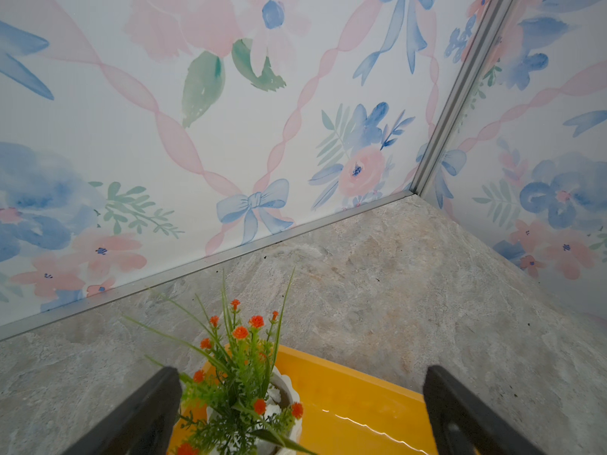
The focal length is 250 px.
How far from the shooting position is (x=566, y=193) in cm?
49.1

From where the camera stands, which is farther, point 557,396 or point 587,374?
point 587,374

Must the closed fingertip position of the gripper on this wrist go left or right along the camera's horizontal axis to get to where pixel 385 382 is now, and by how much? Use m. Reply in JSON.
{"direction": "right", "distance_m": 0.088}

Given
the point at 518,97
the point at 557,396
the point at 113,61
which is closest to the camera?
the point at 113,61

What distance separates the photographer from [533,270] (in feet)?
1.863

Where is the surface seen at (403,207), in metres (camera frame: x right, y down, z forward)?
(0.251, -0.045, 0.638)

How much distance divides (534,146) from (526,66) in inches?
5.65

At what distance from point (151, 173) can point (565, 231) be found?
74.7cm

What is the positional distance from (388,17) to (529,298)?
526mm

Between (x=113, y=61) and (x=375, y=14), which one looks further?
(x=375, y=14)

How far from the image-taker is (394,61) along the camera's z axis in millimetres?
460

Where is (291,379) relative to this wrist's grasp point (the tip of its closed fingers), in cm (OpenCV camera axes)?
(-1.4, 11.4, 19.9)

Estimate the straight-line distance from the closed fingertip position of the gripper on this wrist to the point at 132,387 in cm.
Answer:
31.1

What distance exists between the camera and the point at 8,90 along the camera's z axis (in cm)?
23.7

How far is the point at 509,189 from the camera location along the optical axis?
568 mm

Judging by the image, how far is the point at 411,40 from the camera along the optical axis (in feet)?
1.493

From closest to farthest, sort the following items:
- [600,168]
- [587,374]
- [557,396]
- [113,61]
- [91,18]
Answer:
[91,18] → [113,61] → [557,396] → [587,374] → [600,168]

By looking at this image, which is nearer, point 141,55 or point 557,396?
point 141,55

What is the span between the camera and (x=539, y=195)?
1.726 ft

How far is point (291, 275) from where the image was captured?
442 mm

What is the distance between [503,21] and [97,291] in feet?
2.799

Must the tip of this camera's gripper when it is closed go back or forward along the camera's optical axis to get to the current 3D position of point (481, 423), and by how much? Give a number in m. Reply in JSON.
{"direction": "back", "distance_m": 0.029}

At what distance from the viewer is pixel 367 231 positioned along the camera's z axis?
0.556 meters

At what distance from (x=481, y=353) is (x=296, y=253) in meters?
0.329

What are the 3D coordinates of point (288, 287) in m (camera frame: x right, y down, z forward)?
(-0.026, 0.095, 0.424)

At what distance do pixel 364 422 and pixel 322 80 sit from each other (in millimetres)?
445

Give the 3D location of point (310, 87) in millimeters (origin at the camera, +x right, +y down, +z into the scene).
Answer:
(11, -204, 401)
